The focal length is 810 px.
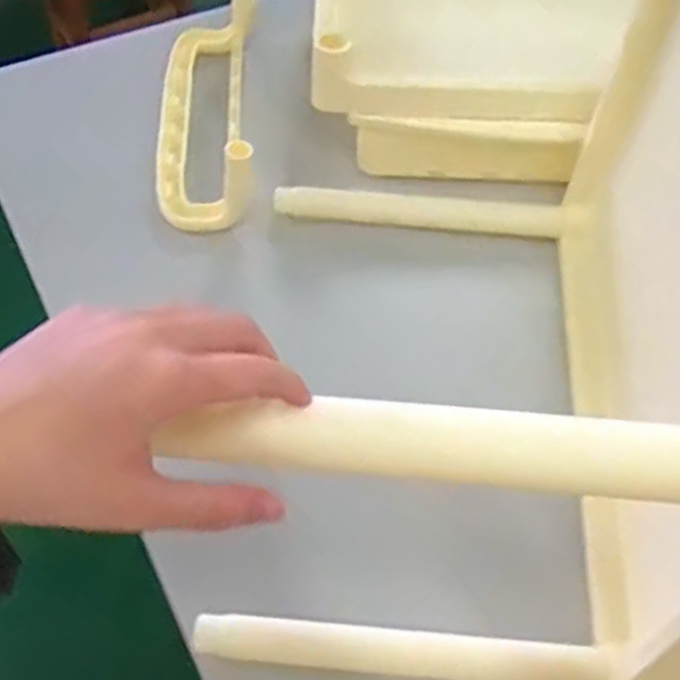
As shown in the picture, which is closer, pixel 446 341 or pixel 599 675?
pixel 599 675

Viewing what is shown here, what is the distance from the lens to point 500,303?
842mm

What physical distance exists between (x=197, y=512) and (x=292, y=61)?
0.844 m

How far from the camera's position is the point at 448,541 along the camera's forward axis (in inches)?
24.99

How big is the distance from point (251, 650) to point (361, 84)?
52.6 cm

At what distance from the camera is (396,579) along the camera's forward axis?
0.632 meters

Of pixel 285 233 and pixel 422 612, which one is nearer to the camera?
pixel 422 612

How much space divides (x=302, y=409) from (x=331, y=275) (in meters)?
0.545

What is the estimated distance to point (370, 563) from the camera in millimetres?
632

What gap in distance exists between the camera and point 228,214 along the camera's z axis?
83.6cm

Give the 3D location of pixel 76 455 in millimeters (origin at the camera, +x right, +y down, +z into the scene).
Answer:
(-86, 38, 263)

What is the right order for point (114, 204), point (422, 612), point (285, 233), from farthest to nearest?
1. point (114, 204)
2. point (285, 233)
3. point (422, 612)

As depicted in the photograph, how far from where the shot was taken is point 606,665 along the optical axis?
558 millimetres

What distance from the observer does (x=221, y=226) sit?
2.742ft

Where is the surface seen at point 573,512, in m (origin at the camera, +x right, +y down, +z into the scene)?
(0.187, 0.137, 0.643)

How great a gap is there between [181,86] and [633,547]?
696mm

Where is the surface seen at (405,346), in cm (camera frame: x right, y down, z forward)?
(7.0, 0.7, 86.0)

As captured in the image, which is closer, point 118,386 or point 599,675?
point 118,386

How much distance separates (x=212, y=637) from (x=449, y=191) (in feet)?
1.728

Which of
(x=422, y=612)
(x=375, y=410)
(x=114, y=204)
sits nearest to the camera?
(x=375, y=410)

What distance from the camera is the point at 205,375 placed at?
0.272m

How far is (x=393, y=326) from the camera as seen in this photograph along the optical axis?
33.84 inches

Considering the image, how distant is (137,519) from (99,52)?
2.911 ft
